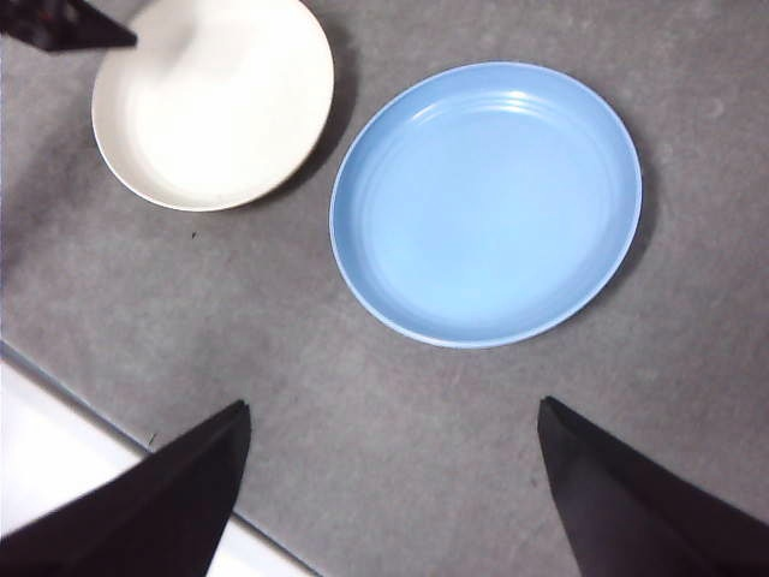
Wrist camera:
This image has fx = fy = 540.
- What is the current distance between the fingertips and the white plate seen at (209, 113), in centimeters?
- 42.5 cm
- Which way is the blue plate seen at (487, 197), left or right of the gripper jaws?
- Right
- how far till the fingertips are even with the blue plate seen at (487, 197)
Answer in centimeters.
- 26.7 cm
